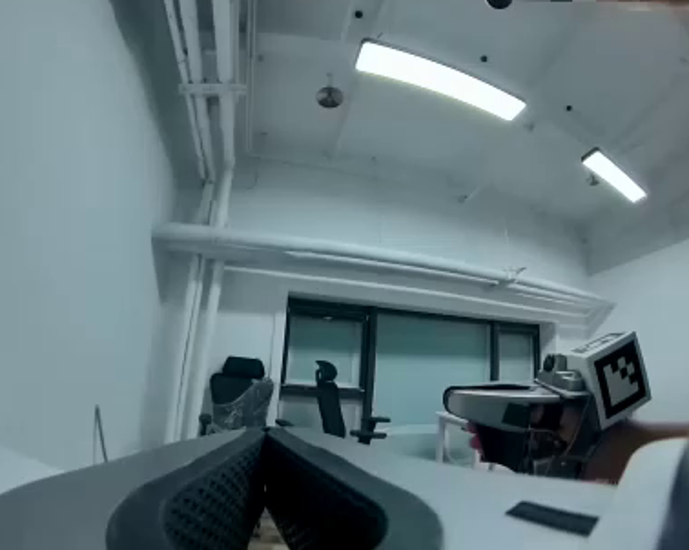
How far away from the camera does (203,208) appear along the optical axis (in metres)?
2.14

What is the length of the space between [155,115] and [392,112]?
2.07 meters

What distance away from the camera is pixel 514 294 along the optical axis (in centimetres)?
330.3

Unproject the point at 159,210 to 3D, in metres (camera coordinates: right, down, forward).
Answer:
(-1.434, -0.553, 1.833)

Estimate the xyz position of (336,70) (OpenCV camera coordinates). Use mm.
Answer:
(20, -1696, 2053)

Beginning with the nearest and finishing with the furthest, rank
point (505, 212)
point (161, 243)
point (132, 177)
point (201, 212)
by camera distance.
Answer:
point (132, 177)
point (161, 243)
point (201, 212)
point (505, 212)

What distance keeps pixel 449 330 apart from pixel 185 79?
3.44 meters

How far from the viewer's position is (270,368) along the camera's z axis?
220.2cm

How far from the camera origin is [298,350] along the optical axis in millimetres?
2614

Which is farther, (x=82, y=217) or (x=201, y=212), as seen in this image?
(x=201, y=212)

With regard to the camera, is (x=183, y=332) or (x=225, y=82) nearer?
(x=225, y=82)

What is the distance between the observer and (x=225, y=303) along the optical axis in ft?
7.28

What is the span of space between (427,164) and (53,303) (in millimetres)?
3535

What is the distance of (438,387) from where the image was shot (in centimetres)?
300.3

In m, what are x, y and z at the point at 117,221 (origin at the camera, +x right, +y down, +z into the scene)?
(-1.270, -0.343, 1.215)

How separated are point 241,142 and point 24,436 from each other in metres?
2.79

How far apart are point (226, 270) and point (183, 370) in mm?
971

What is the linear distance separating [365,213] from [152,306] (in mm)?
2182

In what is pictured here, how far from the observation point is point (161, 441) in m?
1.70

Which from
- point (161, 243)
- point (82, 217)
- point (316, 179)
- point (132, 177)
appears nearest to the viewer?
point (82, 217)

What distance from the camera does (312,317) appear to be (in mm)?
2762

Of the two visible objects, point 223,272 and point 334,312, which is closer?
point 223,272

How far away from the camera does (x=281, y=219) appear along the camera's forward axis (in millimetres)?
2468
